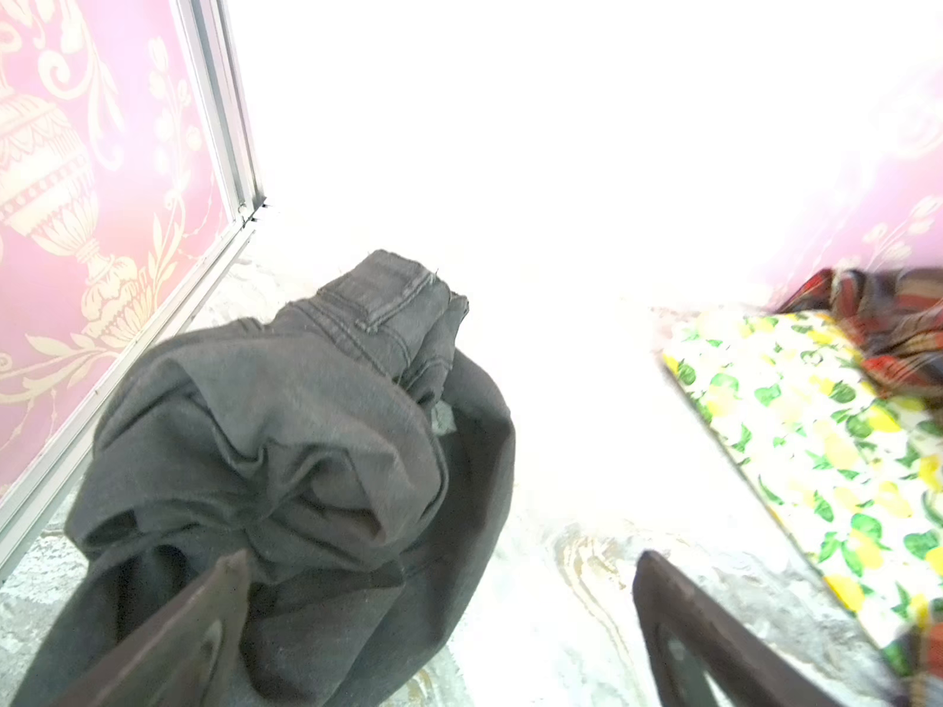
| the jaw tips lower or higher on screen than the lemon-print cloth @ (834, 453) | Lower. |
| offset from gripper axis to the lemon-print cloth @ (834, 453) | Right by 32.3 cm / down by 12.9 cm. |
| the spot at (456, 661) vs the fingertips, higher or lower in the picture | Lower. |
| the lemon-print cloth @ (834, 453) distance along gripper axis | 18.6 cm. |
